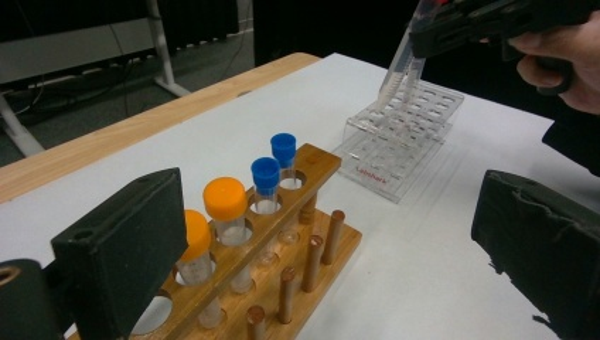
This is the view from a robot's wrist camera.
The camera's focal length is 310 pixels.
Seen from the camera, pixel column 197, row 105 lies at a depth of 50.8 cm.
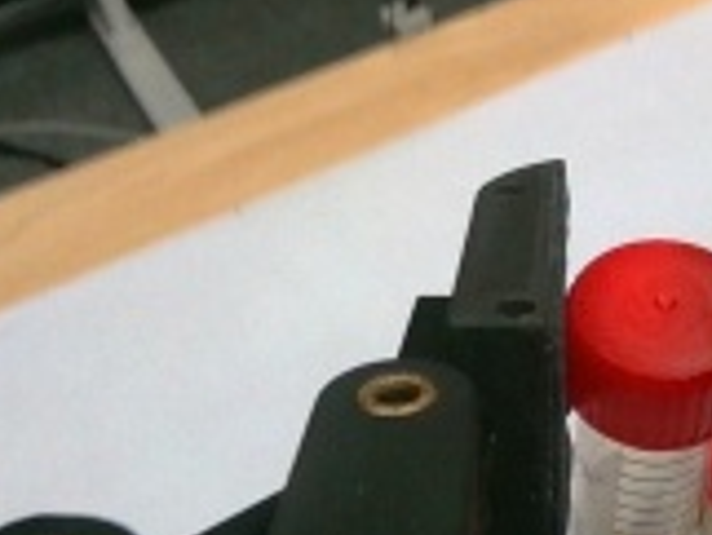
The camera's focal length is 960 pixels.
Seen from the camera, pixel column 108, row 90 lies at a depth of 167.1 cm.
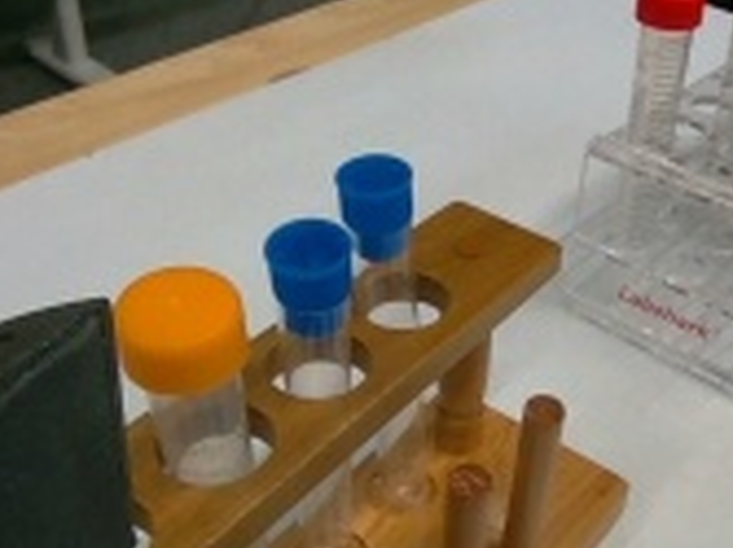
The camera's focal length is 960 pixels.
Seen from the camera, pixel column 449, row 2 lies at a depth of 67.3 cm.
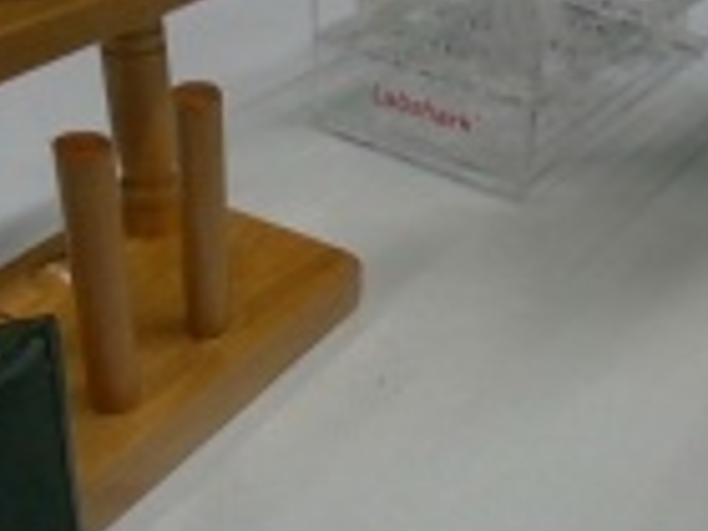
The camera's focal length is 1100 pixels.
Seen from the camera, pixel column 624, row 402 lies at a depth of 25.2 cm.
